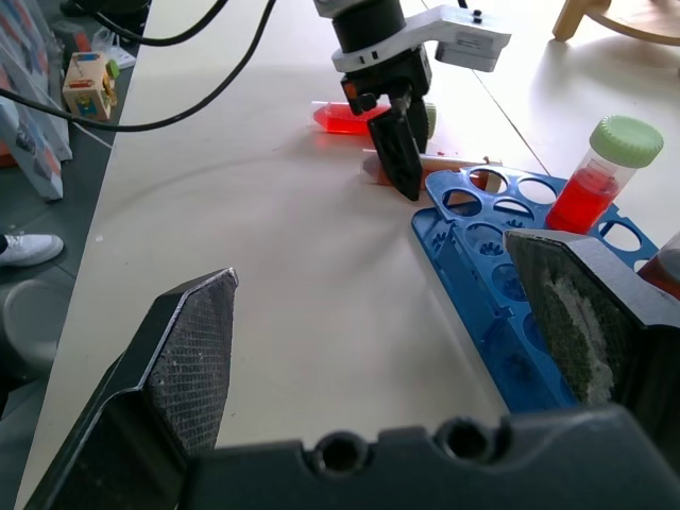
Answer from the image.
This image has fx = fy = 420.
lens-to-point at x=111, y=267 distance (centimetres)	27
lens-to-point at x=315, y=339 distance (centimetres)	25
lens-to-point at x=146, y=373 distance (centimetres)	6
